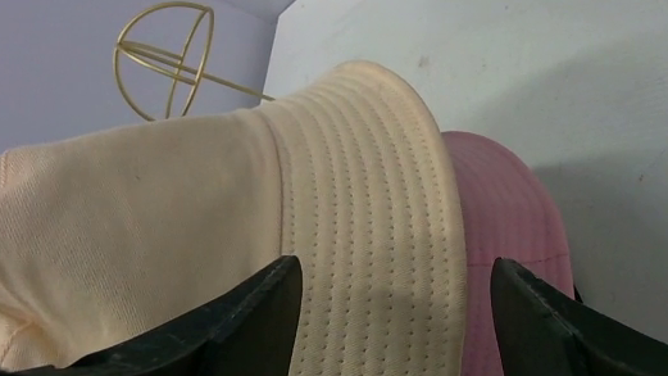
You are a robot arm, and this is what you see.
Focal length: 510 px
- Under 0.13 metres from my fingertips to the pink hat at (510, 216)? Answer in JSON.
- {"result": true}
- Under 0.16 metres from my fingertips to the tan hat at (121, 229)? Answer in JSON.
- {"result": true}
